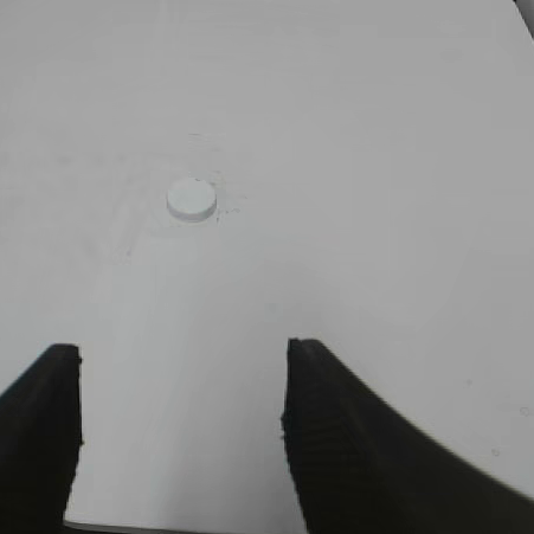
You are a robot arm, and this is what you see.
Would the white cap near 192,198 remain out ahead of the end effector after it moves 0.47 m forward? no
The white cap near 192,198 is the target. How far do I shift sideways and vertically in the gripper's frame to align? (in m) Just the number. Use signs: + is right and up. +0.011, -0.068
